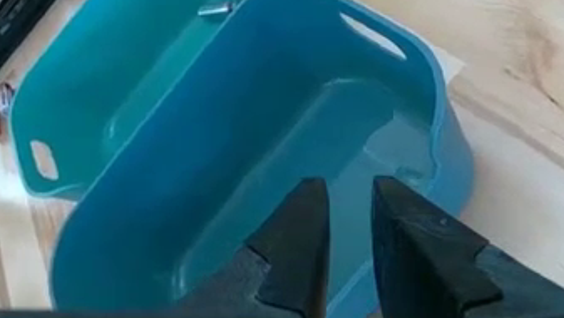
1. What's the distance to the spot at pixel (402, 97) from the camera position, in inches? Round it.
11 inches
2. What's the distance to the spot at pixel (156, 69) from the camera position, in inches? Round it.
18 inches
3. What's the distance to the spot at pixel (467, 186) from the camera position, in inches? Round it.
10 inches
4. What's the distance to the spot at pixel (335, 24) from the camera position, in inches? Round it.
11 inches
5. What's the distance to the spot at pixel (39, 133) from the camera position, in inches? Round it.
16 inches
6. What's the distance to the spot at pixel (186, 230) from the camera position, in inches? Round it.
13 inches
